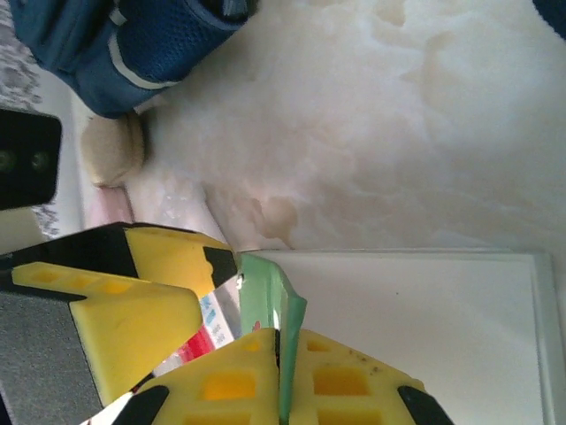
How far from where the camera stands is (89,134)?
0.34 metres

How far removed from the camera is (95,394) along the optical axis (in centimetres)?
10.5

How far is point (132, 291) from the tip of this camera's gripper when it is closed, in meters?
0.06

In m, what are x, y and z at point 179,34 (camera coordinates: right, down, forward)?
(-0.050, -0.088, 0.167)

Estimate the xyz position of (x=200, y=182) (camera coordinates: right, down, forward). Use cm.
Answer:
(-6.0, -2.4, 25.1)

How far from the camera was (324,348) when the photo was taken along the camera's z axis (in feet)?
0.26

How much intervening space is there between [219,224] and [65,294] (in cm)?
13.4

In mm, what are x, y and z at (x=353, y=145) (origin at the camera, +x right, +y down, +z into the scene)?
(29, -29, 142)

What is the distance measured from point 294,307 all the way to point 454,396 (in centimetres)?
9.5

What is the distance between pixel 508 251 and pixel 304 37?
0.385ft

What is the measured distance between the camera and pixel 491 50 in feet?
0.33

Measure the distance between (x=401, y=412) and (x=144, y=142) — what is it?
324mm

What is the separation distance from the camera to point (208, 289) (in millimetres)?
187

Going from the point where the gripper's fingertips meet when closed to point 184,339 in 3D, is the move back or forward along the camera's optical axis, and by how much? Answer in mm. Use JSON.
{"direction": "forward", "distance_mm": 27}

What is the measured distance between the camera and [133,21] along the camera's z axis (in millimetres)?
184

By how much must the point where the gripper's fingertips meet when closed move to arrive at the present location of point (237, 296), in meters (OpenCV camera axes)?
(-0.030, 0.016, 0.131)

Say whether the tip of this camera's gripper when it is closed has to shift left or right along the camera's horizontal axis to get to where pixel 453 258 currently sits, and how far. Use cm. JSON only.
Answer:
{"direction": "right", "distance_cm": 5.7}

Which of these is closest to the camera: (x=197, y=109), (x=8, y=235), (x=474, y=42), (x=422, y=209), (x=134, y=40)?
(x=474, y=42)

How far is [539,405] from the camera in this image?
0.10 m

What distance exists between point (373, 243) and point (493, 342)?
53 millimetres

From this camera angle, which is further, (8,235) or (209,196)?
(209,196)

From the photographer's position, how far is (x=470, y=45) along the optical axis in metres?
0.10

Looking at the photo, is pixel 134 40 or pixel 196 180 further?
pixel 196 180

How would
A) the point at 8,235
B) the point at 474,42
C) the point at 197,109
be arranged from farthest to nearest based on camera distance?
1. the point at 197,109
2. the point at 8,235
3. the point at 474,42

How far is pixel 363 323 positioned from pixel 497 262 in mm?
64

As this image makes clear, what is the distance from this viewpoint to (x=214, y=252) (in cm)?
18.4

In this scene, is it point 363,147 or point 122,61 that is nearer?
point 363,147
